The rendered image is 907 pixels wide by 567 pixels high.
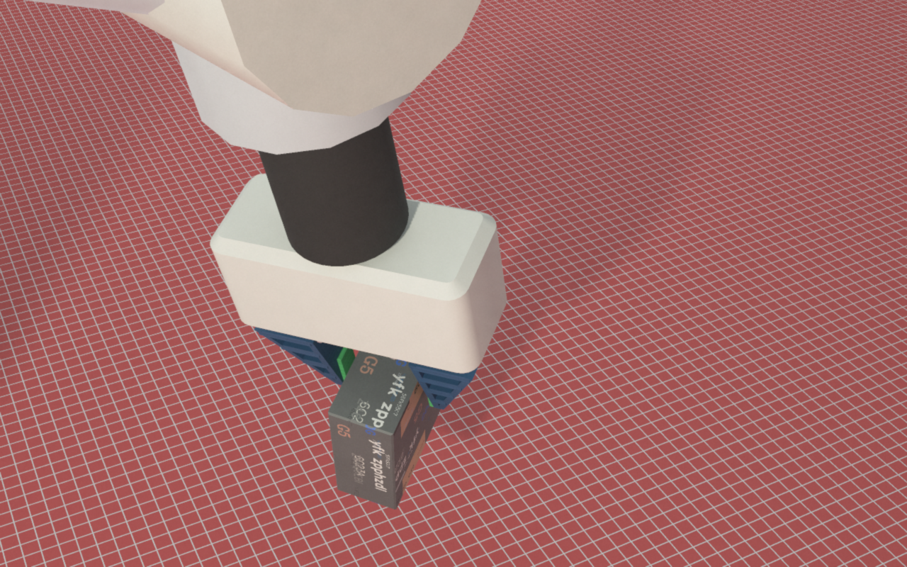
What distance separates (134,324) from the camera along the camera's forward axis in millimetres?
771

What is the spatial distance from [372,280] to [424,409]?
117 millimetres

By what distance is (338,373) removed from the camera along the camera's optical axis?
1.764 feet

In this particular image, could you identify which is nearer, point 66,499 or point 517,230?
point 66,499

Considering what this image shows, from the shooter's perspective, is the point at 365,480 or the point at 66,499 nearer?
the point at 365,480

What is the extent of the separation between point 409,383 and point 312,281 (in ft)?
0.253

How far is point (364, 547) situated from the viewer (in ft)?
2.025

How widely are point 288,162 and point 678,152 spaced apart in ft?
1.973

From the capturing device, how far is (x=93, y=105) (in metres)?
1.019

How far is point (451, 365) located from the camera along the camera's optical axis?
0.470 m

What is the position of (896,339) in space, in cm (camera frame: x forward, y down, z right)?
(75.9, 3.6, 28.3)

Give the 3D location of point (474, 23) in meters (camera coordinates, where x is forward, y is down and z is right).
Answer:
(1.162, -0.254, 0.020)

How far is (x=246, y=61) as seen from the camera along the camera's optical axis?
0.310 meters

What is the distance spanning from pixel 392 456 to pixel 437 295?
103 mm

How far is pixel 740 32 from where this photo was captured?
114.5 centimetres

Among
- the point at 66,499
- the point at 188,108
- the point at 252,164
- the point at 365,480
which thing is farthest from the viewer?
the point at 188,108

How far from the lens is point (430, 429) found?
574 millimetres

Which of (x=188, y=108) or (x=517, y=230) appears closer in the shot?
(x=517, y=230)

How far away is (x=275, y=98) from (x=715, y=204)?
613 millimetres

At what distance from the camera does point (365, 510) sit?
25.13 inches

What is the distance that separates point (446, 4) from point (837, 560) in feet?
1.304

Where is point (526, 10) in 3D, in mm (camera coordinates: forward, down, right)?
(1189, -273, 73)

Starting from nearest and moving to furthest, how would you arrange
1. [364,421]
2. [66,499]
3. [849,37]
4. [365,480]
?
[364,421]
[365,480]
[66,499]
[849,37]
